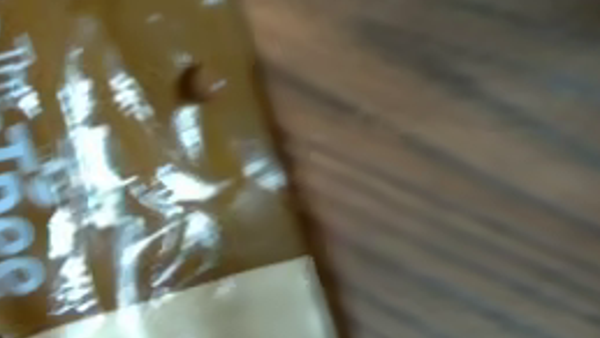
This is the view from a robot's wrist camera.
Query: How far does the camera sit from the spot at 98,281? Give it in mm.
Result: 147
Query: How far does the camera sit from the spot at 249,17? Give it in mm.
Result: 139
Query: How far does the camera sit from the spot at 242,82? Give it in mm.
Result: 140
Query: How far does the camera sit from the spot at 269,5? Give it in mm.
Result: 137
